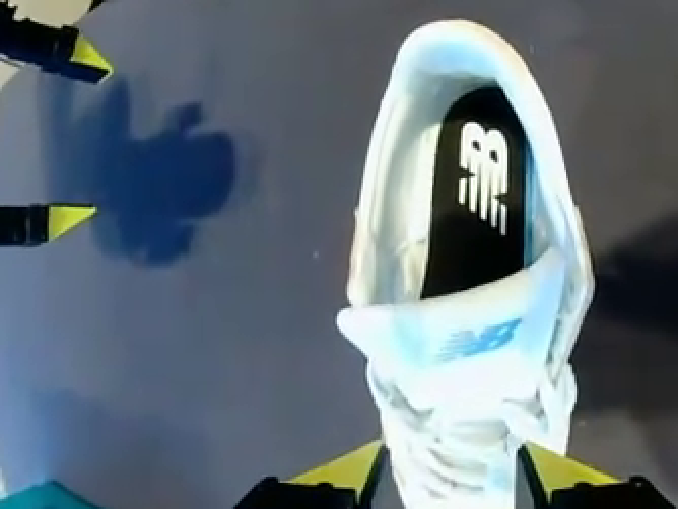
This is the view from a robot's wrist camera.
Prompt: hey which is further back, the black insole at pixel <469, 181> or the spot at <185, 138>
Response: spot at <185, 138>

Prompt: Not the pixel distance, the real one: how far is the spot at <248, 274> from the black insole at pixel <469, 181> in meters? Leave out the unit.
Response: 0.176

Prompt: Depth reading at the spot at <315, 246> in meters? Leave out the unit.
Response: 0.294

